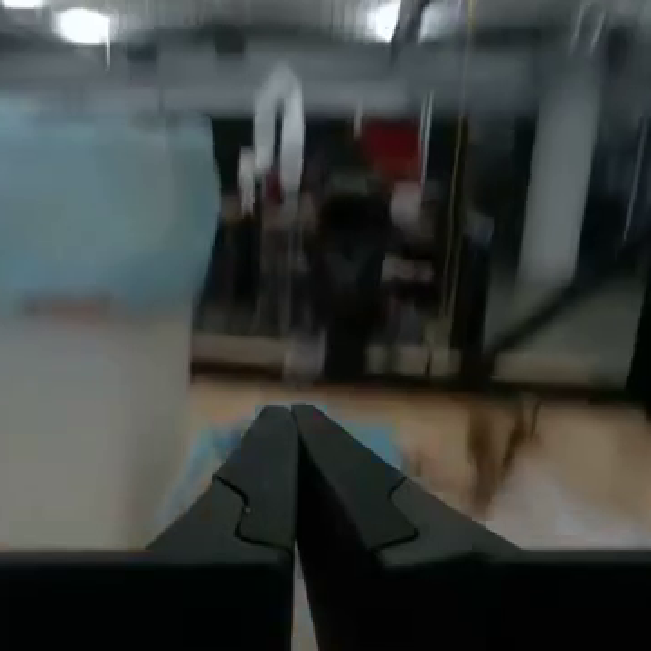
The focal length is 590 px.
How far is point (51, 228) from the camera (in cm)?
32.7
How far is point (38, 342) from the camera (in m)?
0.356
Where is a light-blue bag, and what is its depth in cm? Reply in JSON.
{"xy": [33, 201], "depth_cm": 32.5}
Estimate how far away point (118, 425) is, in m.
0.380
